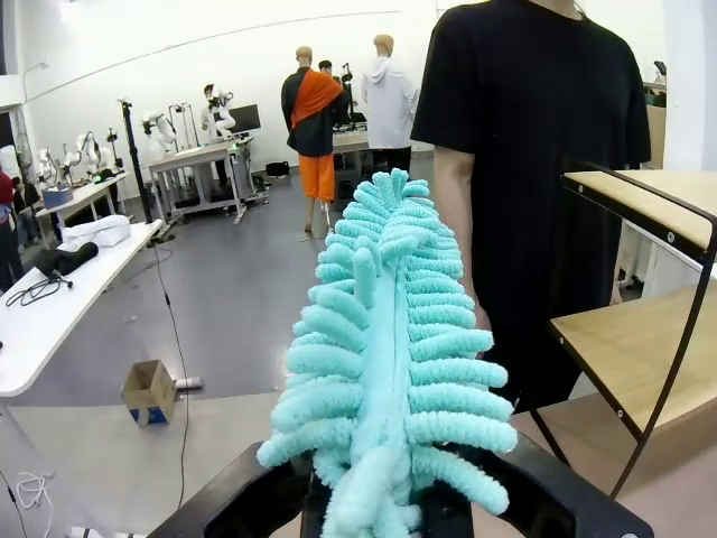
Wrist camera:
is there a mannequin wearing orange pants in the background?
yes, there is
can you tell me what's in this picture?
a black gripper holds a fluffy teal duster in a big white-walled room with clothed mannequins, tables, robot arms and a wooden shelf on the right.
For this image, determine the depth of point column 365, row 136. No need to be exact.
approximately 14 feet
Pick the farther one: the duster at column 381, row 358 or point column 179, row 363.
point column 179, row 363
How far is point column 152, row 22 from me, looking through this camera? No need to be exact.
approximately 15 feet
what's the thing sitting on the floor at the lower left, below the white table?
an open cardboard box
